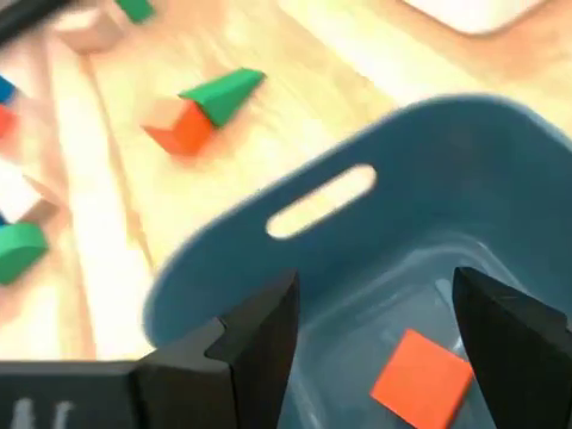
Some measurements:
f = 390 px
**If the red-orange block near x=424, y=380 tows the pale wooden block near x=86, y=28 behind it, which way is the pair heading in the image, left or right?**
Right

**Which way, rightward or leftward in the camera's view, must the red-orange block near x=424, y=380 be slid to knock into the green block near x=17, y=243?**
Leftward

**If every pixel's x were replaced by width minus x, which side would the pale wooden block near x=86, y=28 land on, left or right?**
Right

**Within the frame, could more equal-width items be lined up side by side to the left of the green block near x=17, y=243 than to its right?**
No

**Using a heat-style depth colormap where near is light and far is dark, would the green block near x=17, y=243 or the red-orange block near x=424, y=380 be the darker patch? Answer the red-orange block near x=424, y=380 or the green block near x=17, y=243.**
The green block

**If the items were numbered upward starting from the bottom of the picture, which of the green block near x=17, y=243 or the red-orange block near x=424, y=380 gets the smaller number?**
The red-orange block

